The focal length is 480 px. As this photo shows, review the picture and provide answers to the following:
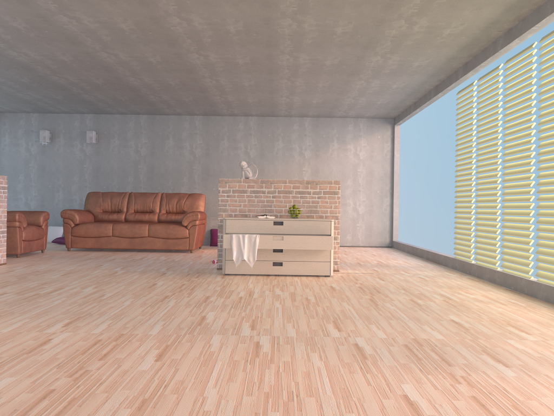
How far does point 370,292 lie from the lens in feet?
13.8

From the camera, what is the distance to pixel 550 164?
155 inches

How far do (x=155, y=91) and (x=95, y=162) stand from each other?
2.68 meters

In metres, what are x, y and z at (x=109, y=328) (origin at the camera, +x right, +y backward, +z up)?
(-0.99, -2.84, -0.71)

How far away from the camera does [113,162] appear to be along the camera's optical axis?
922cm

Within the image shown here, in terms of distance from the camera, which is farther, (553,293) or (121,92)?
(121,92)

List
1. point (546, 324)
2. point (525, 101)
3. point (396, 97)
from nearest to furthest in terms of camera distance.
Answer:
point (546, 324)
point (525, 101)
point (396, 97)

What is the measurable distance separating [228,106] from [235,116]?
86 cm

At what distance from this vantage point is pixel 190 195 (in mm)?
8269

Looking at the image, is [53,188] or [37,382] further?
[53,188]

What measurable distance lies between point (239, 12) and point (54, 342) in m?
3.14

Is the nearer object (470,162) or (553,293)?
(553,293)

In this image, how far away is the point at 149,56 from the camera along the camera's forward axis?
5584mm

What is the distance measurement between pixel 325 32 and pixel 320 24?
0.76ft

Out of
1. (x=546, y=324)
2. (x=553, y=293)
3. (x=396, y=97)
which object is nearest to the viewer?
(x=546, y=324)

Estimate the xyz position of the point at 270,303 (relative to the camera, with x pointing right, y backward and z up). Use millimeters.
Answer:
(-52, -3670, -726)

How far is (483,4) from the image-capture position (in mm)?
4049

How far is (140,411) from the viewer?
1700 millimetres

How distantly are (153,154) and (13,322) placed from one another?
655cm

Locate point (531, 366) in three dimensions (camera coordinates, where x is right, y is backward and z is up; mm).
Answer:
(1196, -2254, -746)

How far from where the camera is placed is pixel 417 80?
6453mm

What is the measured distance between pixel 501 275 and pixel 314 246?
1.84 m

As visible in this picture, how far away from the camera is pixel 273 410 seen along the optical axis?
1.72m
